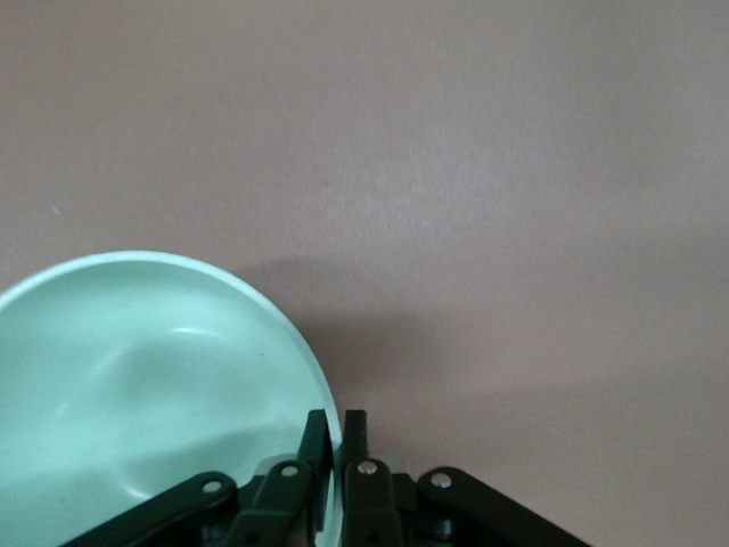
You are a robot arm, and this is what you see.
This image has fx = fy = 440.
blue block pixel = Can't see any blue block
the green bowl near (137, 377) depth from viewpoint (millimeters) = 170
